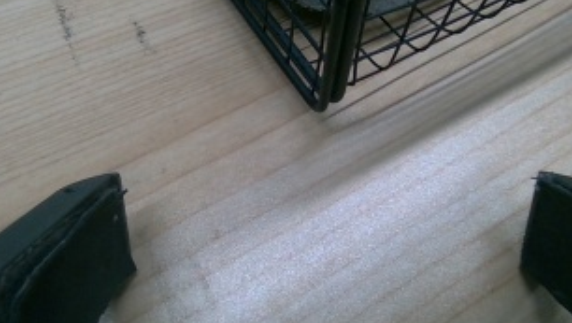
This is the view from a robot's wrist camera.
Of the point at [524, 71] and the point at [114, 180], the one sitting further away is the point at [524, 71].
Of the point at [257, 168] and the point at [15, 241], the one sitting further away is the point at [257, 168].
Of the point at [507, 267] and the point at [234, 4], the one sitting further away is the point at [234, 4].
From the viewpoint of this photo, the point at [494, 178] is 10.8 cm away.
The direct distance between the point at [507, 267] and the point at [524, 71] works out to 6.3 cm.
